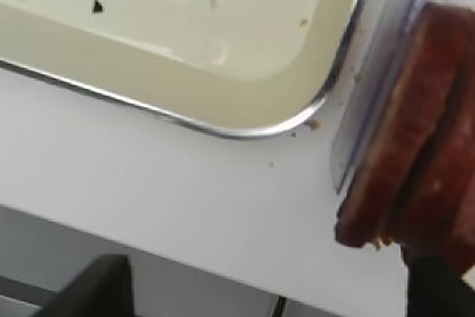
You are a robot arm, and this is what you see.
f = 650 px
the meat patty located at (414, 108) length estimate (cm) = 5.9
